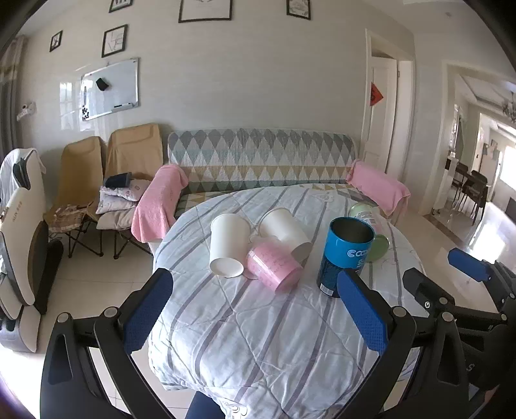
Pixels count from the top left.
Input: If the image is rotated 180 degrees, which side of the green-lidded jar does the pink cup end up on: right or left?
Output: right
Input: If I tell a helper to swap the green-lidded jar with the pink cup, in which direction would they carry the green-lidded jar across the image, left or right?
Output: left
